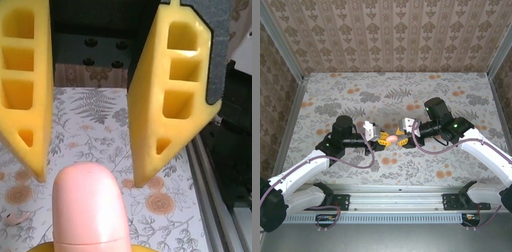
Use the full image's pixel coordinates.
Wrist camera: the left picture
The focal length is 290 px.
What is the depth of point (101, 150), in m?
0.494
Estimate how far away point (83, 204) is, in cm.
7.3
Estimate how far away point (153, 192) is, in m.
0.415
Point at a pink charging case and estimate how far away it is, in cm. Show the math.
Pixel: (90, 250)
Edge pixels: (54, 250), (130, 243)
Span in the image = sqrt((130 - 54)^2 + (250 - 243)^2) = 76 px
True span ≈ 1.9 cm
Depth = focal length * true span / span in the image = 290 * 1.9 / 76 = 7.2 cm
